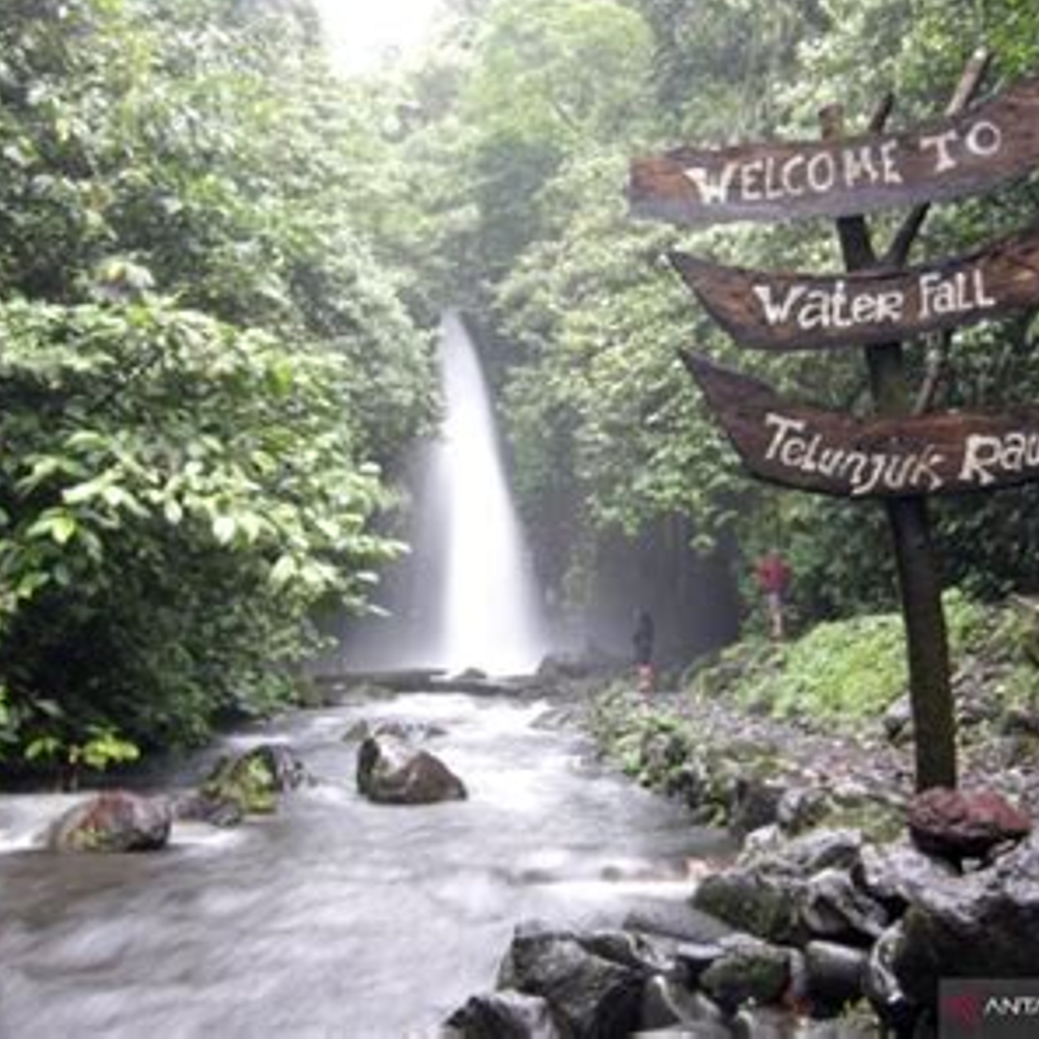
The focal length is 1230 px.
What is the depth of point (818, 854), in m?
4.637
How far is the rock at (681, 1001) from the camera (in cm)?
378.9
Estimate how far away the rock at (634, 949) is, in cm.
396.2
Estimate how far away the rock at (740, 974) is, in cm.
385.0
